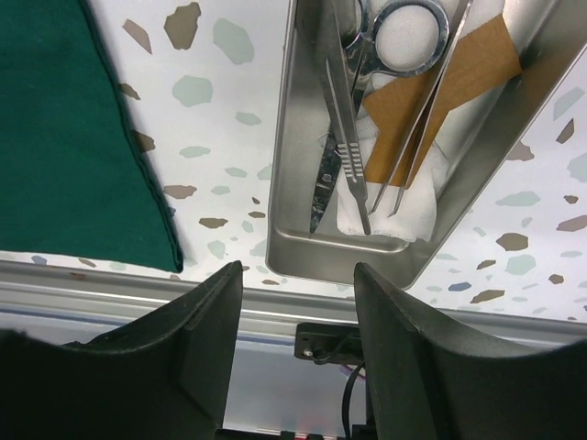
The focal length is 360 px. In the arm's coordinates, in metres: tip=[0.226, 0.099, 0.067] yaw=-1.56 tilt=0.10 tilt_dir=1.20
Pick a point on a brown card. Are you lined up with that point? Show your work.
Brown card: pixel (486, 61)
Where the gripper would land: (309, 172)
Error right in the picture ≈ 0.066 m
Error up in the picture ≈ 0.065 m
Picture right, in the arm's axes = (cos(yaw), sin(yaw)) = (cos(-1.56), sin(-1.56)) = (0.011, -1.000)
Picture up, in the arm's axes = (-sin(yaw), cos(yaw)) = (1.000, 0.011)
Move = error right × picture right + error up × picture up = 0.066 × (0.011, -1.000) + 0.065 × (1.000, 0.011) = (0.066, -0.065) m
Target = tip + move = (0.226, 0.099) + (0.066, -0.065) = (0.292, 0.034) m
Distance to move = √(0.066² + (-0.065)²) = 0.093 m
Lined up (within 0.02 m)? 0.093 ≥ 0.02, so no
